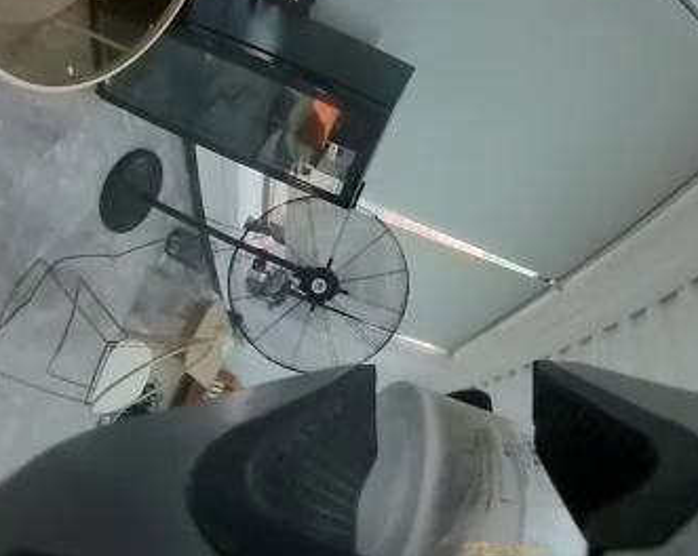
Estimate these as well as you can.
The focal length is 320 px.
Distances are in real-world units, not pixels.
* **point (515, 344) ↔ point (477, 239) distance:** 131.8 centimetres
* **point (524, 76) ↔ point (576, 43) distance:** 25.9 centimetres
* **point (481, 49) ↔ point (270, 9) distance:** 81.0 centimetres
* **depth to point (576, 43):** 76.8 centimetres
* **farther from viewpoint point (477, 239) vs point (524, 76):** point (477, 239)
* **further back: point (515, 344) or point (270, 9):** point (515, 344)
